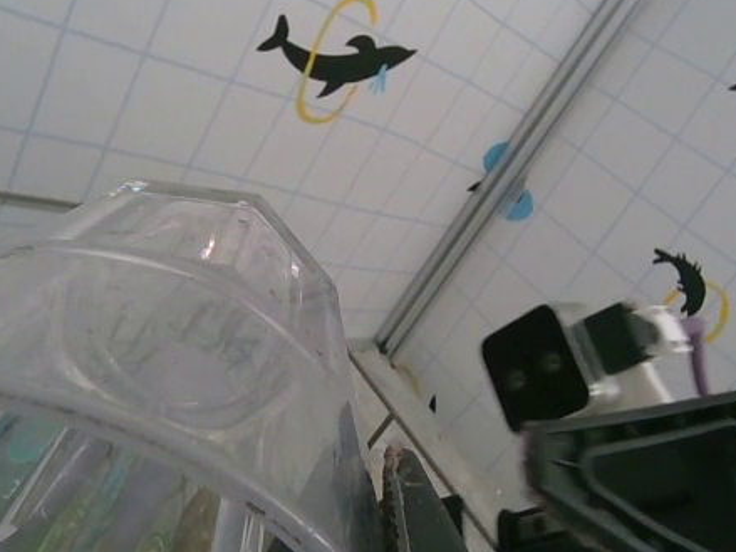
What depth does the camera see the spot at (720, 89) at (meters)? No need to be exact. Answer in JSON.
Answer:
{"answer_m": 0.73}
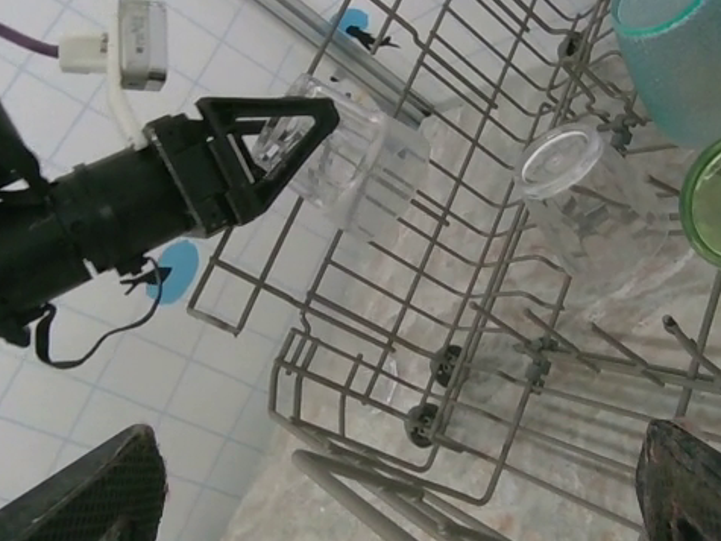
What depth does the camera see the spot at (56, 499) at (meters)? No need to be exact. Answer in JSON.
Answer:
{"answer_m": 0.07}
